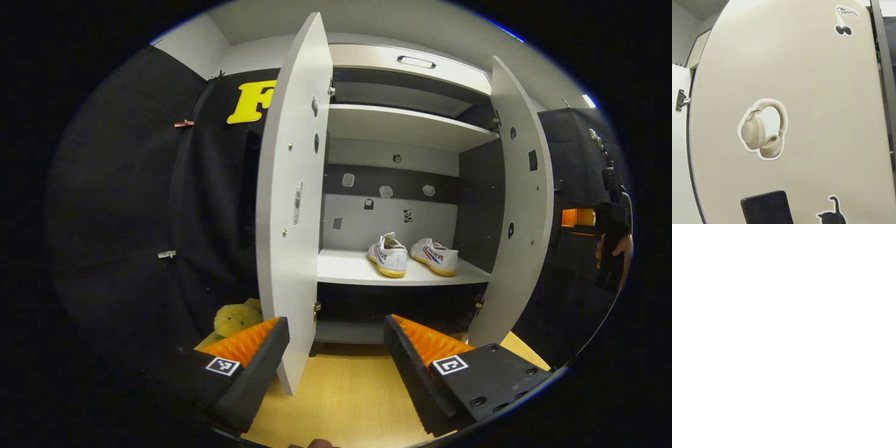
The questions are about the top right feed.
How far apart, point to point, are point 834,104 and point 874,214?
A. 17.2 cm B. 10.8 cm C. 27.4 cm D. 6.8 cm
-> A
For this image, determine the depth of point 834,104.
A. 33.7 cm B. 23.5 cm
-> B
Need depth of point 857,16 from the camera.
A. 80.9 cm B. 50.9 cm C. 32.0 cm
-> C
distance camera point 875,163
A. 24.4 cm B. 17.1 cm
-> A
Measure point 854,69 to point 875,163, straight line.
A. 58.9 cm B. 15.3 cm C. 23.9 cm D. 37.5 cm
-> B
What is the distance between the camera and point 860,173?
A. 22.6 cm B. 14.5 cm
-> A
Estimate depth: point 854,69.
A. 40.6 cm B. 12.4 cm C. 18.4 cm D. 27.4 cm
-> D
Estimate the real-world distance between point 857,16 and point 826,100.
A. 39.5 cm B. 21.4 cm
-> B
